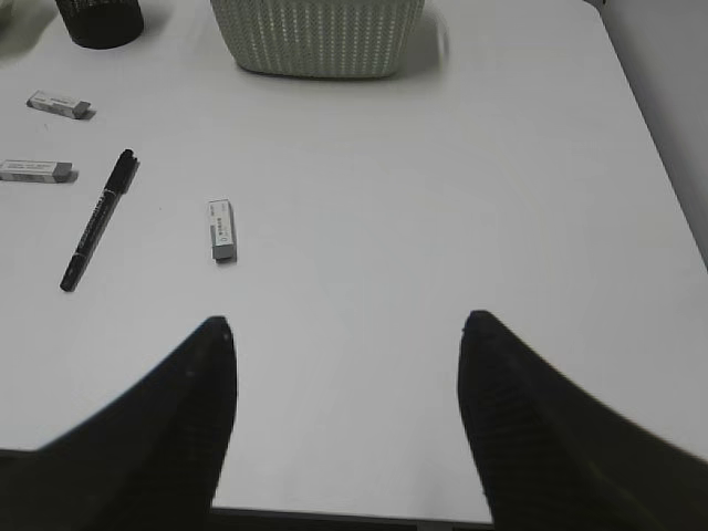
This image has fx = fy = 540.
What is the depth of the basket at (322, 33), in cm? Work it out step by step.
Actual size ~ 17.1 cm
Edges: (224, 40), (406, 40)
Size in the image = 406 - 224 = 182 px
Depth = focal length * actual size / size in the image = 540 * 17.1 / 182 = 50.7 cm
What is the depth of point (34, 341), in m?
0.362
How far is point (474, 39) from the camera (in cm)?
59.0
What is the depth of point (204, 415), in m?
0.097
